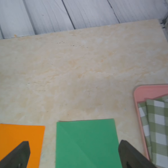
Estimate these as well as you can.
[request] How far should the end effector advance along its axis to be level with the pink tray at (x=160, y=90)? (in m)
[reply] approximately 0.215 meters
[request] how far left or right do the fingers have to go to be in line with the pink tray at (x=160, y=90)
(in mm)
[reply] right: 280 millimeters
